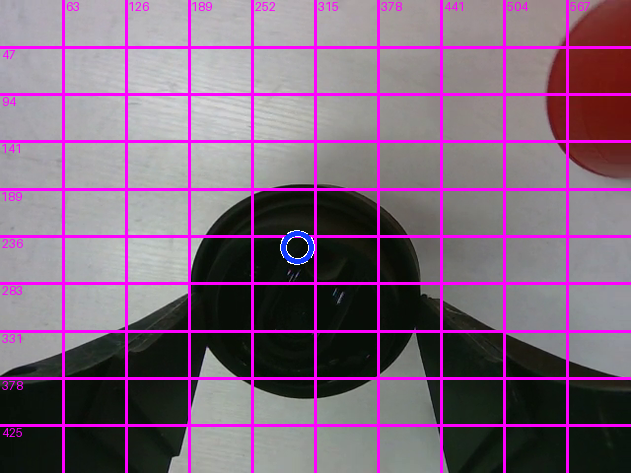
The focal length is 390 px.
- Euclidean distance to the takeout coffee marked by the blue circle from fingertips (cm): 2
